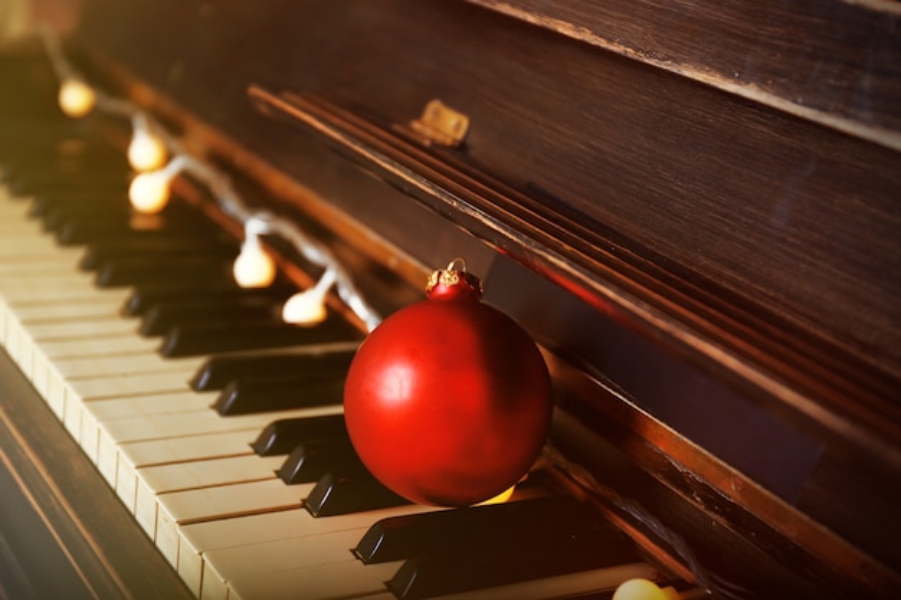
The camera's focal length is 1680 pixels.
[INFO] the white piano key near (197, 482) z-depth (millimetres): 496
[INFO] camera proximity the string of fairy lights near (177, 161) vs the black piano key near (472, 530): black piano key
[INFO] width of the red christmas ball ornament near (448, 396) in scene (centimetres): 6
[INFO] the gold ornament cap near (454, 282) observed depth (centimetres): 47
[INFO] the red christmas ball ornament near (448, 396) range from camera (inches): 18
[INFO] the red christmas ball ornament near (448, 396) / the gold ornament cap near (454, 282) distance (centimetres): 4
